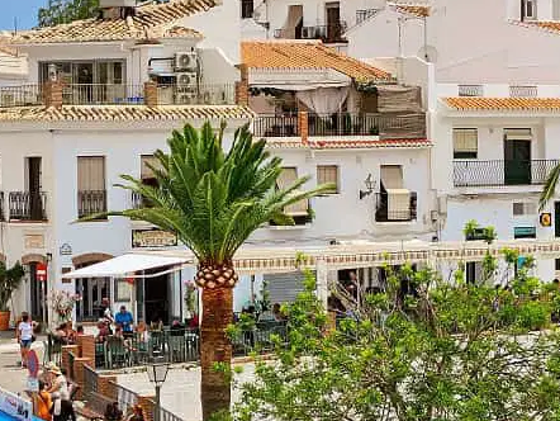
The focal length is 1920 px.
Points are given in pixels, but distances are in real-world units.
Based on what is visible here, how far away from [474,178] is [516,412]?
27.2 m

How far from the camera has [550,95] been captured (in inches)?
2185

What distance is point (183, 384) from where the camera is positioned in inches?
1522

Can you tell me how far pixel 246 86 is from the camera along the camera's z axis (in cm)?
4874

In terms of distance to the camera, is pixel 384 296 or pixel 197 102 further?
pixel 197 102

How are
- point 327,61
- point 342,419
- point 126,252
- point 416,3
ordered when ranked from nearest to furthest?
point 342,419, point 126,252, point 327,61, point 416,3

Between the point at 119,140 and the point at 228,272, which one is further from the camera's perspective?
the point at 119,140

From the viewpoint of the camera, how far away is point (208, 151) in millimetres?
31857

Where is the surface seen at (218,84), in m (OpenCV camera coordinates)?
(-1.57, -3.23, 49.63)

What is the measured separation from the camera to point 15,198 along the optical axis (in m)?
46.1

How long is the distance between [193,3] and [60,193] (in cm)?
848

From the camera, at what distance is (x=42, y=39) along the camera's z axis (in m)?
48.2

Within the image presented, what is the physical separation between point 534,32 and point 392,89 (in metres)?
6.05

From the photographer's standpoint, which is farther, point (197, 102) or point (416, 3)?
point (416, 3)

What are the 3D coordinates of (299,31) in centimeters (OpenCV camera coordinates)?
(79, -711, 7672)

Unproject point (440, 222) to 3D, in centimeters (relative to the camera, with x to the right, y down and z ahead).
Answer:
(437, 32, 5226)

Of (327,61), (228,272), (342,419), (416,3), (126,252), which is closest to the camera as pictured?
(342,419)

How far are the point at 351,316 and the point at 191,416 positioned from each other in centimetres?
1079

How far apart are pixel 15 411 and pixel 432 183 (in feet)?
81.0

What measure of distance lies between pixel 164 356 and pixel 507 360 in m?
13.4

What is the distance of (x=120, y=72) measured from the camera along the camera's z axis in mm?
48454

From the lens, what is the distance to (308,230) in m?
49.9

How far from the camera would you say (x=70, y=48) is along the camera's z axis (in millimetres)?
48359
